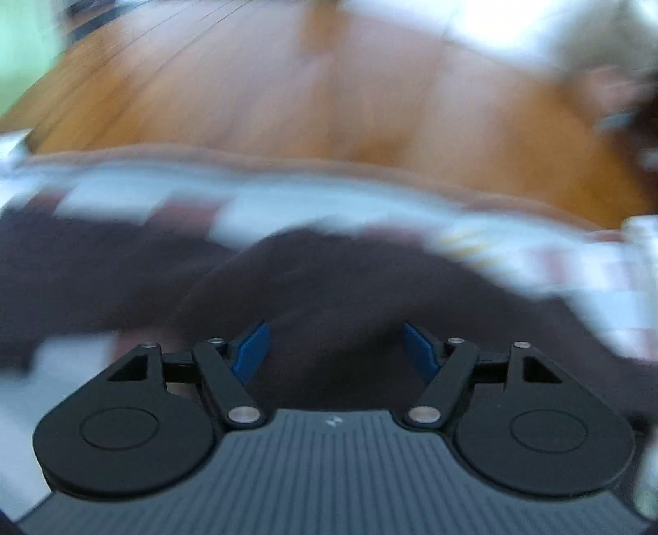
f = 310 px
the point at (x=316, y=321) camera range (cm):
20.2
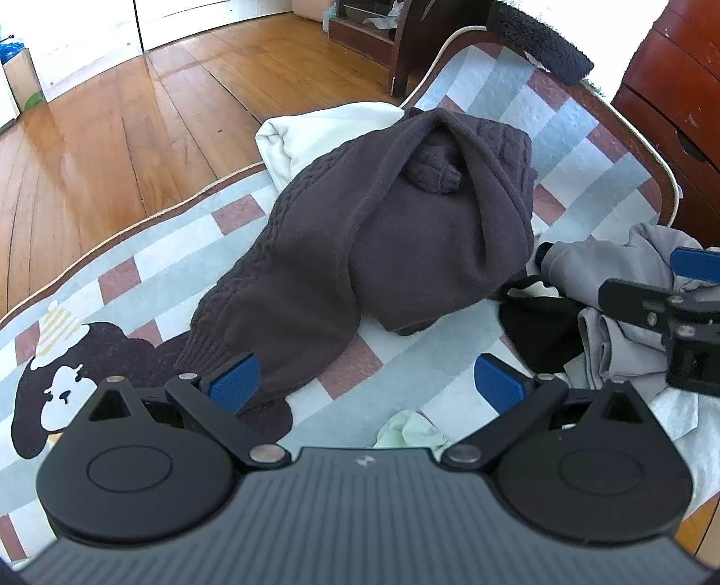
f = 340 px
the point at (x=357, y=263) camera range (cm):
33.3
